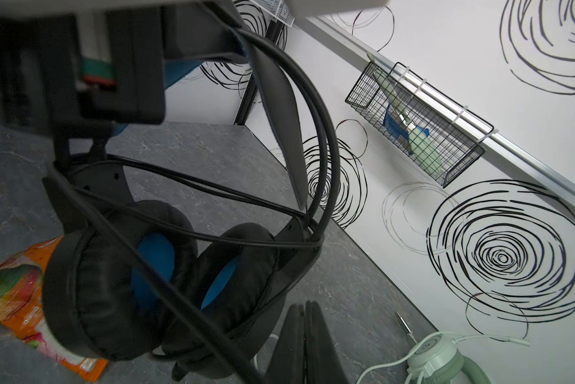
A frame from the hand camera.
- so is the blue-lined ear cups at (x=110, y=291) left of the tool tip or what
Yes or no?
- yes
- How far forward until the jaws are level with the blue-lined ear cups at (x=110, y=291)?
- Ignoring sideways offset, the blue-lined ear cups at (x=110, y=291) are ahead of the fingertips along the tool axis by 0.029 metres.
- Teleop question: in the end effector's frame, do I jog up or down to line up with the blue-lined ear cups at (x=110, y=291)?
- In the end effector's frame, pointing straight at the blue-lined ear cups at (x=110, y=291) requires the gripper to move down.
